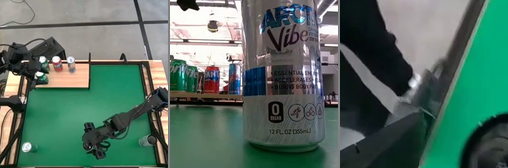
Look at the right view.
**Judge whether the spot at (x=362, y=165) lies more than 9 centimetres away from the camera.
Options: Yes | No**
No

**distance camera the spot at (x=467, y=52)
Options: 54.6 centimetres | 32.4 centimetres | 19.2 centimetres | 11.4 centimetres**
32.4 centimetres

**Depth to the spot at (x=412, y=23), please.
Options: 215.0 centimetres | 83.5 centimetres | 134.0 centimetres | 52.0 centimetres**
134.0 centimetres

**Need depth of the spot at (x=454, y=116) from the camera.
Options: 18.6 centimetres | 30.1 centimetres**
30.1 centimetres

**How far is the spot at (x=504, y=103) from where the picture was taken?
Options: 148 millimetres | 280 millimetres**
280 millimetres

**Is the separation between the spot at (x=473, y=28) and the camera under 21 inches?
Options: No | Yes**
Yes

